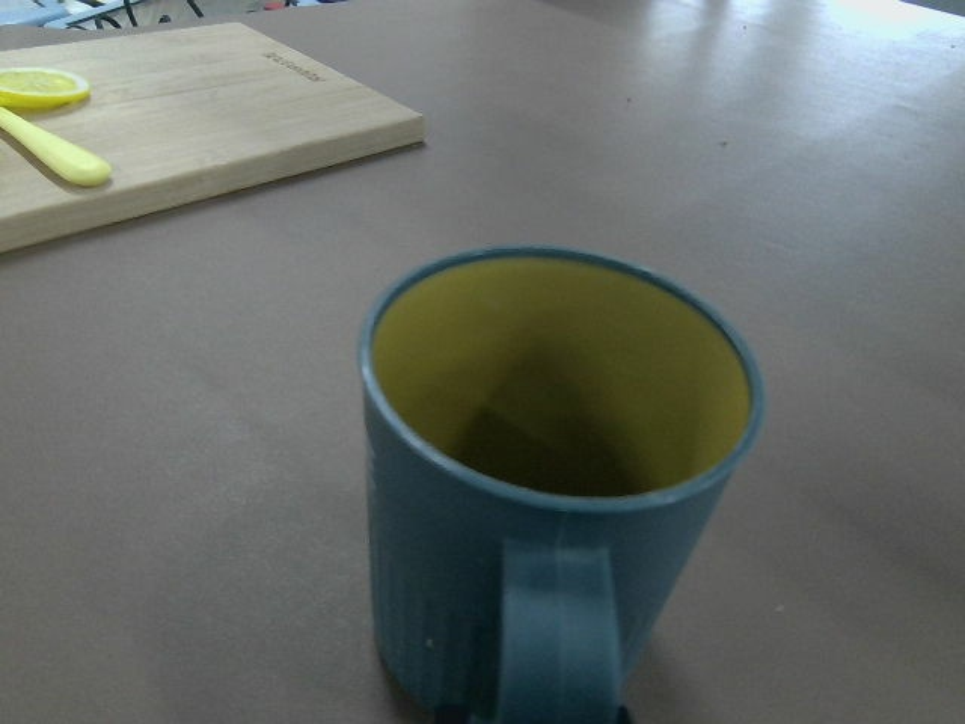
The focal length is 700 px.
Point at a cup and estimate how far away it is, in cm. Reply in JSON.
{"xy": [564, 406], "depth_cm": 20.2}
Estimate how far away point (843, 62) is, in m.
0.733
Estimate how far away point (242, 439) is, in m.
0.244
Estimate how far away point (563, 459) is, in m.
0.210
